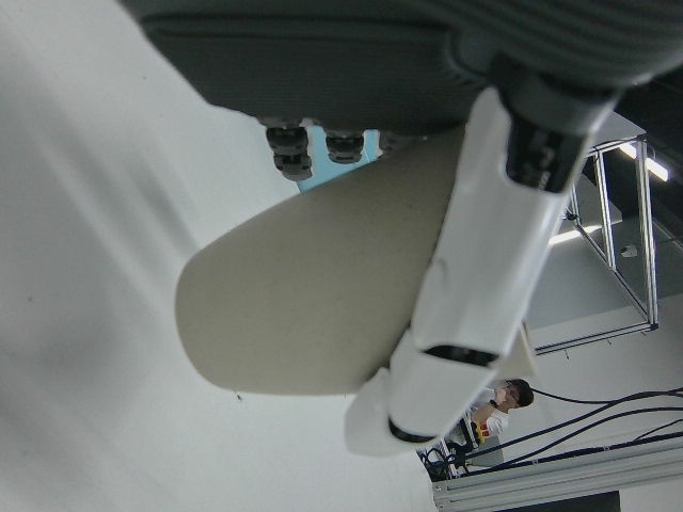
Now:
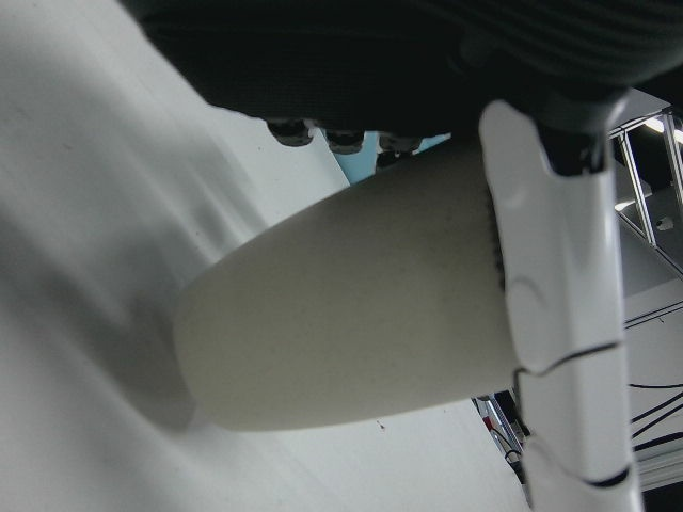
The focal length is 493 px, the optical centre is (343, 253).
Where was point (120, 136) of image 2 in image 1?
out of view
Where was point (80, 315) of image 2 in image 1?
out of view
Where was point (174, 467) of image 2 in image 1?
out of view
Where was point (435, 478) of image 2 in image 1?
[308, 461]
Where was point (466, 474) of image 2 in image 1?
[356, 462]
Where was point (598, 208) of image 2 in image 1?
moved
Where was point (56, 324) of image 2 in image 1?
out of view
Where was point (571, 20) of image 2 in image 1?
on the gripper
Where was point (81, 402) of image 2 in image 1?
out of view
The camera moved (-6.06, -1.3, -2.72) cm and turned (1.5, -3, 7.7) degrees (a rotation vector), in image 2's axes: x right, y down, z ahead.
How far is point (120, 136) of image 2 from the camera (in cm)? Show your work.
In image 1: out of view, so can't triangulate
Depth by eye ≈ 20.1 cm
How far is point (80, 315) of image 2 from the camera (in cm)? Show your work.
In image 1: out of view, so can't triangulate
Depth by eye ≈ 14.5 cm
